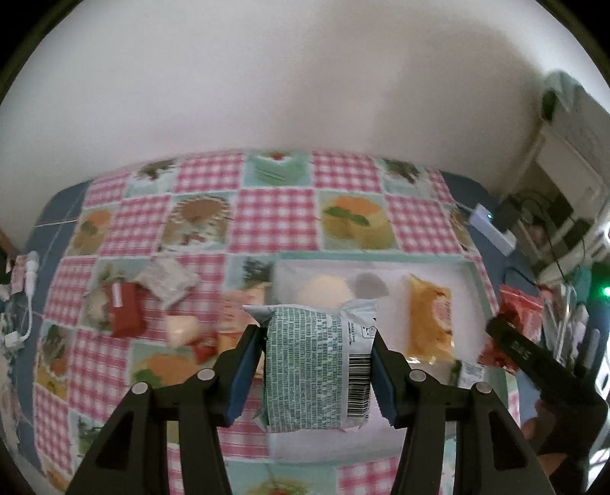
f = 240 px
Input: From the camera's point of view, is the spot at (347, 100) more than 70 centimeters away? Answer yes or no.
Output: no
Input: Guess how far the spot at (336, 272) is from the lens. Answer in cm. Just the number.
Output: 29.4
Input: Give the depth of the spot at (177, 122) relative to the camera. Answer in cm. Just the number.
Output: 34.4
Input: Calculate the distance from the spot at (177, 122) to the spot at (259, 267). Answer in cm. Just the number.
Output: 35.2
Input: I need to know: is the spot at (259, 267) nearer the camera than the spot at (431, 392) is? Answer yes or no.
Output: no
